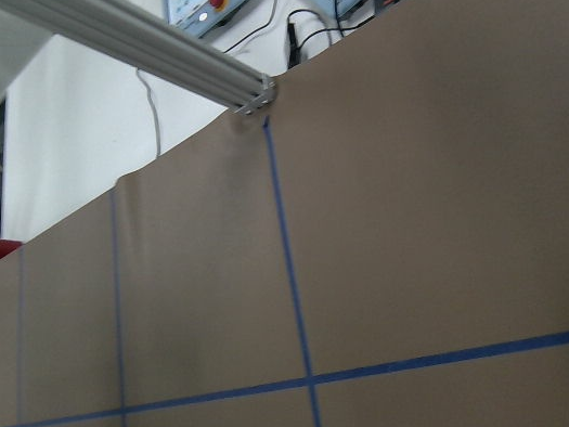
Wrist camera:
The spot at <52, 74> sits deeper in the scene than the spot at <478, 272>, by 100.4 cm.
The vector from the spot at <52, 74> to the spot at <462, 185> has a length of 135.3 cm.
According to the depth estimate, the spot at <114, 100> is 121.3 cm from the camera.
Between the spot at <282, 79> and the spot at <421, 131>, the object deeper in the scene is the spot at <282, 79>.
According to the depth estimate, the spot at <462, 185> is 49.8 cm from the camera.
